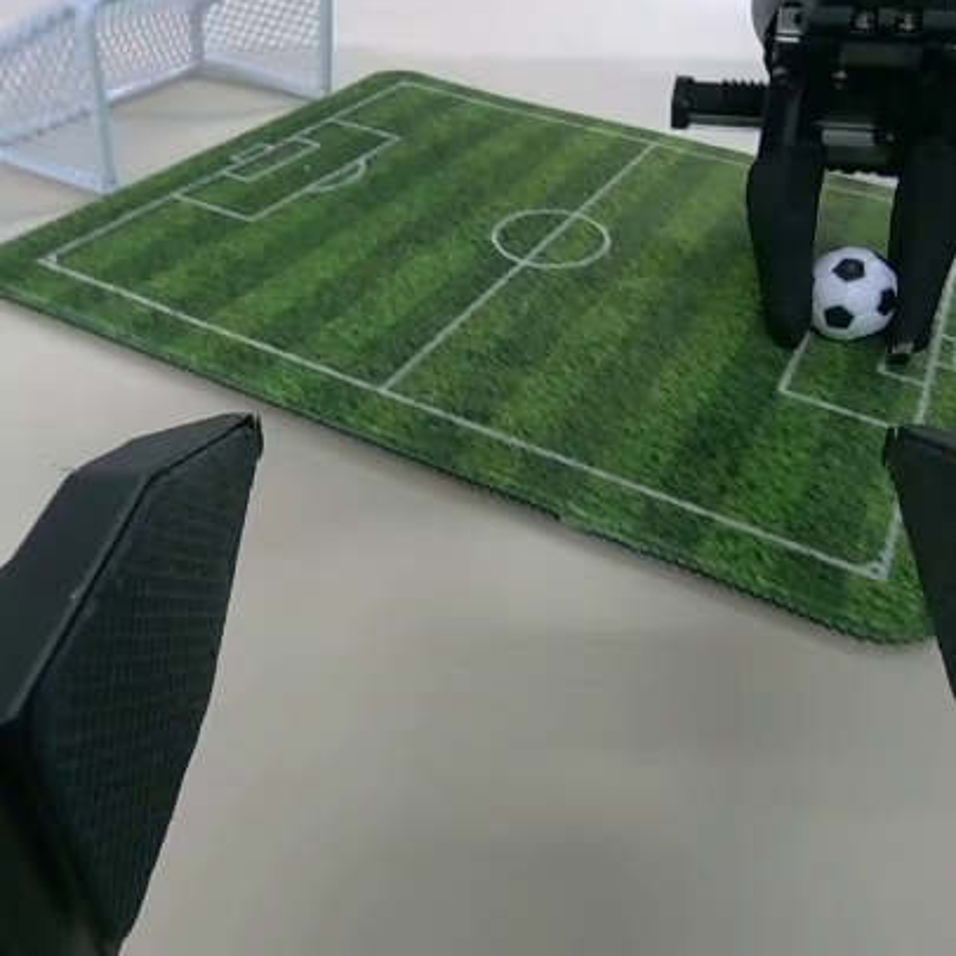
Operator: Find the true width of the ball at (851, 279). Give it in cm. Tell me briefly.
Robot: 1.9cm
Operator: For this image, determine the depth of the ball at (851, 279). Give it in cm. Answer in a sentence.
Robot: The depth is 22.1cm.
